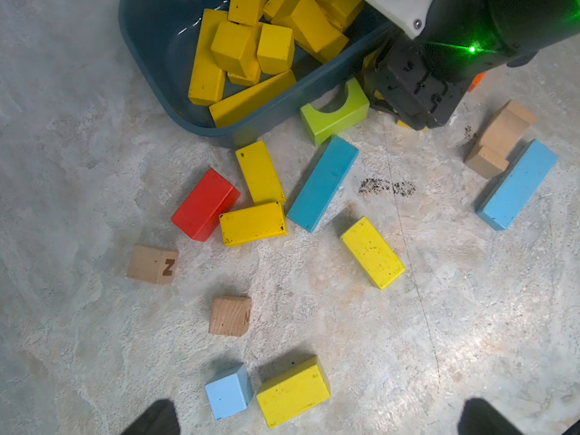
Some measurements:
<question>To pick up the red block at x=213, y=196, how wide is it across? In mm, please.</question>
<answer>32 mm</answer>
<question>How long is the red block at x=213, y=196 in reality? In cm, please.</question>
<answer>5.8 cm</answer>
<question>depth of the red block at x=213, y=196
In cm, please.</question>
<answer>28.7 cm</answer>
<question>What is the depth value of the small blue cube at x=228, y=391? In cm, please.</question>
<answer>26.9 cm</answer>
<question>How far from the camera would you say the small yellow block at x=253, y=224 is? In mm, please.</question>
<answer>284 mm</answer>
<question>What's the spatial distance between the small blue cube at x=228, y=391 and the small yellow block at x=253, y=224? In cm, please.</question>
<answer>13.6 cm</answer>
